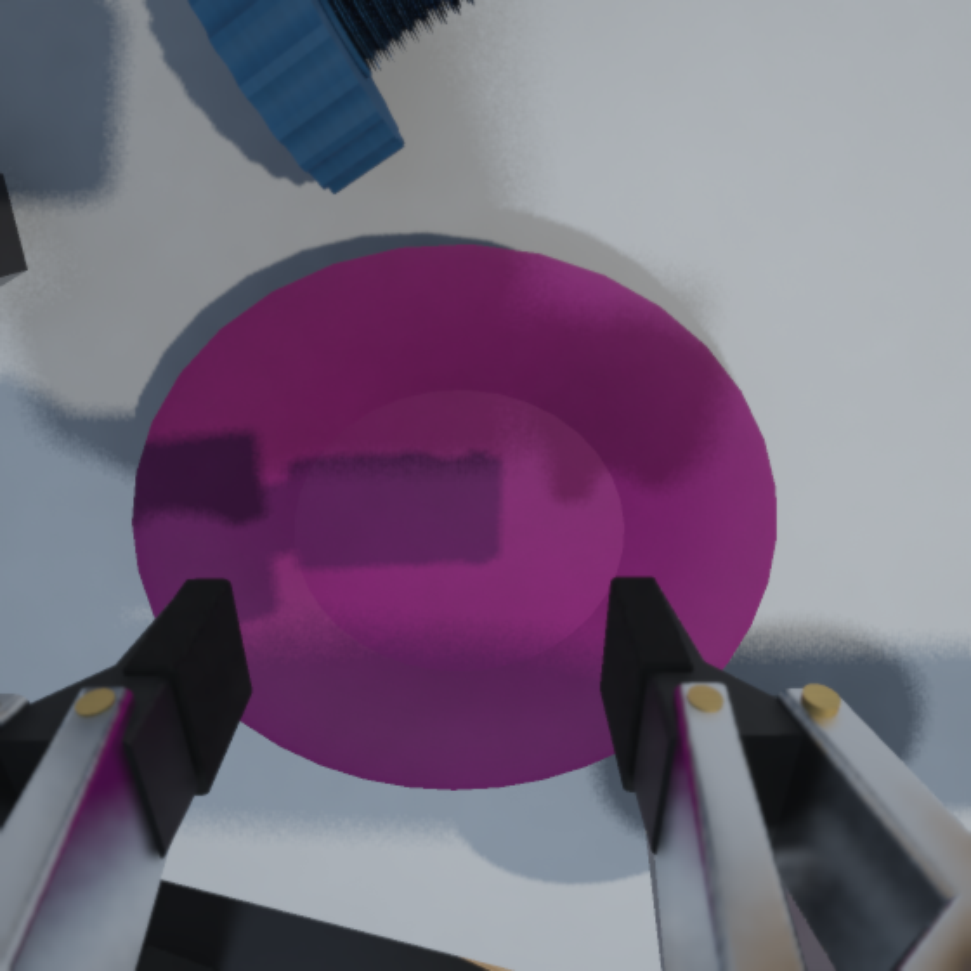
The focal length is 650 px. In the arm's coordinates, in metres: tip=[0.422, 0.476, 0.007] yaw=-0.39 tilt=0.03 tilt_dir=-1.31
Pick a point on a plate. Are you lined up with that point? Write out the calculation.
Plate: at (453, 505)
Where the gripper would land: (435, 500)
Error right in the image ≈ 0.004 m
Error up in the image ≈ -0.002 m
Image right, in the arm's axes = (cos(yaw), sin(yaw)) = (cos(-0.39), sin(-0.39)) = (0.925, -0.380)
Image up, in the arm's axes = (-sin(yaw), cos(yaw)) = (0.380, 0.925)
Move = error right × image right + error up × image up = 0.004 × (0.925, -0.380) + (-0.002) × (0.380, 0.925) = (0.003, -0.003) m
Goal = tip + move = (0.422, 0.476) + (0.003, -0.003) = (0.425, 0.473) m
Length of the move = √(0.003² + (-0.003)²) = 0.004 m
Lined up (within 0.02 m)? 0.004 < 0.02, so yes
